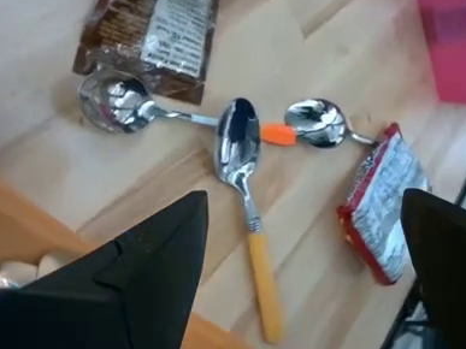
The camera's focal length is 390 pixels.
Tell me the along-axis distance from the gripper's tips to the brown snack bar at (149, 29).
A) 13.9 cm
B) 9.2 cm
A)
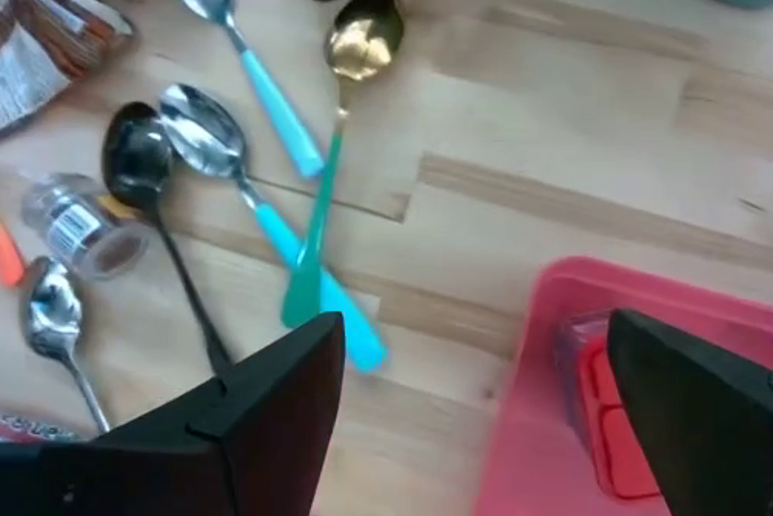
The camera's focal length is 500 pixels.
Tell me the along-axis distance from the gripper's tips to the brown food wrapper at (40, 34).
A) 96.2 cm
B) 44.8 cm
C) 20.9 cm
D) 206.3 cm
C)
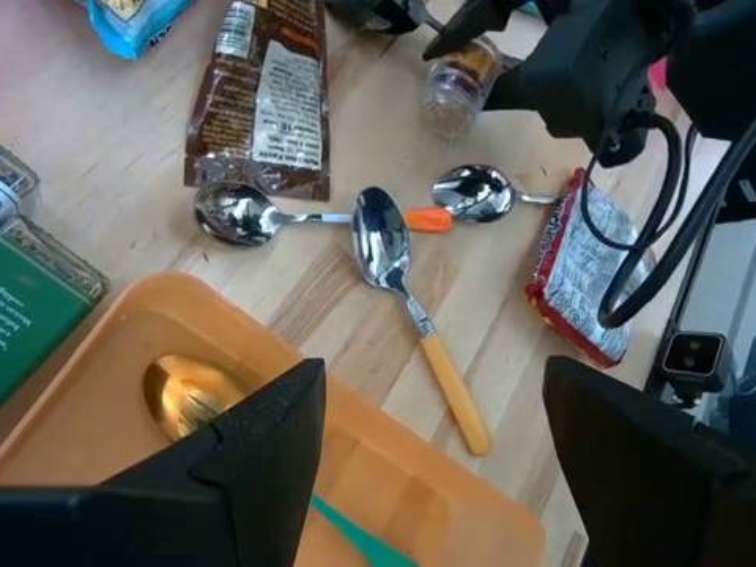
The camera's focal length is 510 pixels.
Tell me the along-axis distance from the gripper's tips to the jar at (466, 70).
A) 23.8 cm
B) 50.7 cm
A)
